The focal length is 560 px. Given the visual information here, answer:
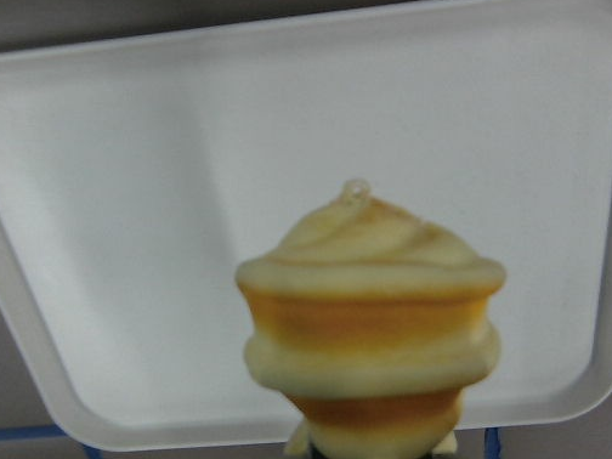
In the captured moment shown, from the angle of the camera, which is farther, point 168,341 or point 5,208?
point 168,341

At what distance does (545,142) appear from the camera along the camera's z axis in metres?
0.24

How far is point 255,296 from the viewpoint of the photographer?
0.403ft

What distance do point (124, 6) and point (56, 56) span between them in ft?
0.12

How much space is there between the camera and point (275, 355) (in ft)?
0.39

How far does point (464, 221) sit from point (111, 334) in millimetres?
192

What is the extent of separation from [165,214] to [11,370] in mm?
143

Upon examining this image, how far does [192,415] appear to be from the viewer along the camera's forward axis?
0.33m

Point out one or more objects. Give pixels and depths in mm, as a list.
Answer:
- bread (368,336): 116 mm
- tray (112,179): 261 mm

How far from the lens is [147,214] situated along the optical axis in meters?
0.27

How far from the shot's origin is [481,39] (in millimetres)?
224

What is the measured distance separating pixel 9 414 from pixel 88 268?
0.12 metres

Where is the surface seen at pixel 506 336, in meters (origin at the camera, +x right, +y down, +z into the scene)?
(0.105, 0.056, 0.293)

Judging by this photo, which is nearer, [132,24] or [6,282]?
[132,24]

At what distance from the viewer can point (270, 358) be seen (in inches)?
4.68

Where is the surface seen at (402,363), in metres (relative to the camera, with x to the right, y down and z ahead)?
(0.020, 0.028, 0.116)

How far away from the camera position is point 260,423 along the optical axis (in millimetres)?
329

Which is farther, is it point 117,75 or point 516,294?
point 516,294
